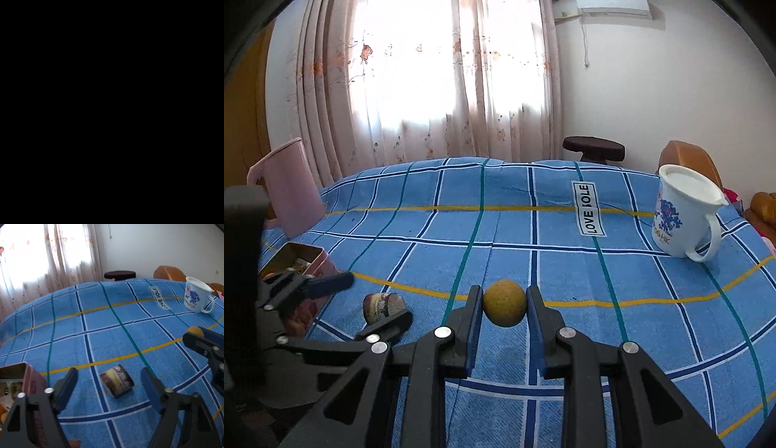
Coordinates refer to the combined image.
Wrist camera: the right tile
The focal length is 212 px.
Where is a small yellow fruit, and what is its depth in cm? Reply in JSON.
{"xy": [504, 307], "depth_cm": 10.6}
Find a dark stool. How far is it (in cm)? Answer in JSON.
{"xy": [594, 146], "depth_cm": 159.5}
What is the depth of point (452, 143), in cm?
128.1
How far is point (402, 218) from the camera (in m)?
0.32
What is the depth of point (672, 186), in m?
0.17
